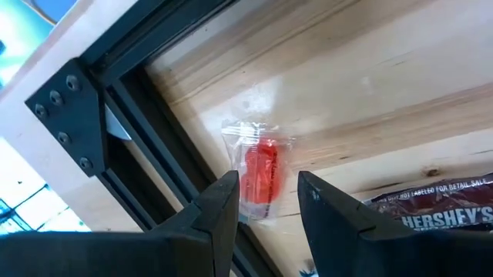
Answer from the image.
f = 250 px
jaw tip to the dark brown candy wrapper at pixel column 435, row 211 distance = 7.7 centimeters.
the red candy at pixel column 260, row 176 lateral displacement = 0.3 centimeters to the left.
the red candy at pixel column 260, row 176 depth from viewpoint = 14.4 centimeters.
